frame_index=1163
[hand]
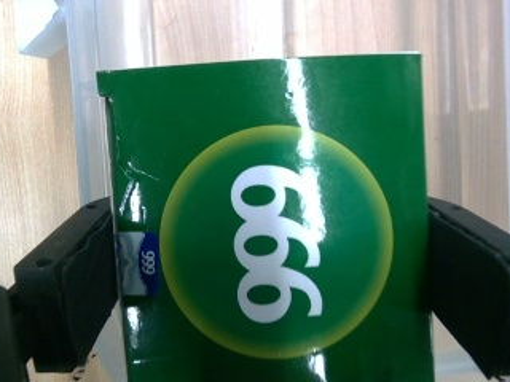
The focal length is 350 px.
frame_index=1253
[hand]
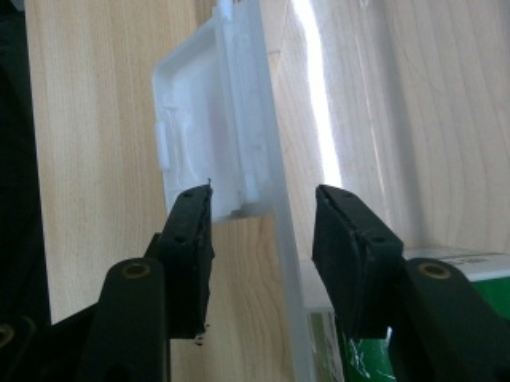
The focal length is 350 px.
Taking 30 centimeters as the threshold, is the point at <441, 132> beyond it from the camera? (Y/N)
N.
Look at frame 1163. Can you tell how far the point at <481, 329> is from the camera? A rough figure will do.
7 centimeters.
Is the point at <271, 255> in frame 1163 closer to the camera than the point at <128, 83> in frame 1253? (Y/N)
Y.
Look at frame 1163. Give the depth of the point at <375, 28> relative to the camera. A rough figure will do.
21 centimeters.
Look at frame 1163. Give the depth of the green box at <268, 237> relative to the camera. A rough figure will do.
8 centimeters.
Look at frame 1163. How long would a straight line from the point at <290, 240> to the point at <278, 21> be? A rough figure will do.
17 centimeters.
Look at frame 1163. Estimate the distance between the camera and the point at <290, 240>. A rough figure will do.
8 centimeters.
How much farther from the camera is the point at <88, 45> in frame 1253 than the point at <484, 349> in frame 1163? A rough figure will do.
13 centimeters.
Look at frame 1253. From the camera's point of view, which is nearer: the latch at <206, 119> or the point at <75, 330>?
The point at <75, 330>.
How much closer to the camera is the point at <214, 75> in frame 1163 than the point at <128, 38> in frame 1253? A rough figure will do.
13 centimeters.
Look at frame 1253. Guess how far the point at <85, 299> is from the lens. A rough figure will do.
19 centimeters.
